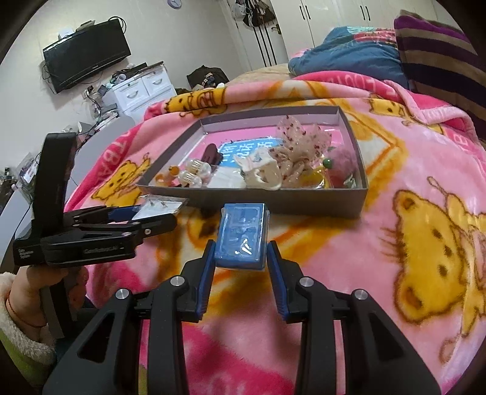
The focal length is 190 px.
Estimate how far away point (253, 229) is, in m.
0.112
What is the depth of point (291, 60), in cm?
72.9
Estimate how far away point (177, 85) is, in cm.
177.1
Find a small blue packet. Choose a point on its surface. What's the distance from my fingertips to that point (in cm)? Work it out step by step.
Where the fingertips would meet: pixel (243, 252), depth ≈ 12.9 cm
Small blue packet: pixel (241, 234), depth ≈ 11.1 cm
Ahead = object depth − fingertip depth = 11.1 − 12.9 = -1.8 cm
Right of the fingertips ≈ -0.1 cm
Down from the fingertips ≈ -1.6 cm
Straight-line distance = √(ahead² + right² + down²) = √((-1.8)² + (-0.1)² + (-1.6)²) = 2.4 cm
